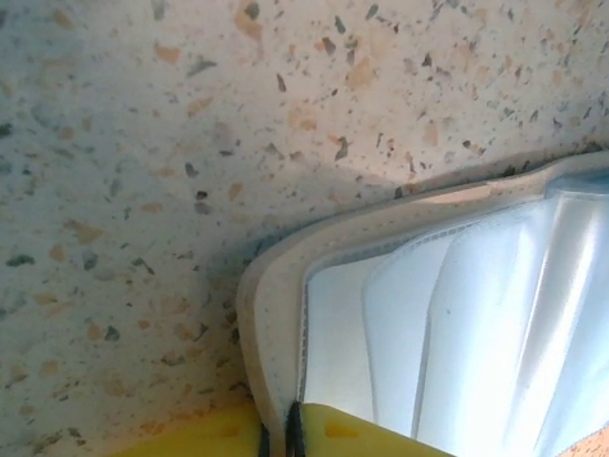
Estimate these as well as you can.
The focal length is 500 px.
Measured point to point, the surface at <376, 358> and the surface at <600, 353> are 10.2 cm apart.
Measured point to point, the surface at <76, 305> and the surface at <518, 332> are 10.7 cm apart.
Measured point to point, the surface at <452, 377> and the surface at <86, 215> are 9.1 cm apart.
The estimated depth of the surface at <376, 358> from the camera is 10.1 cm.
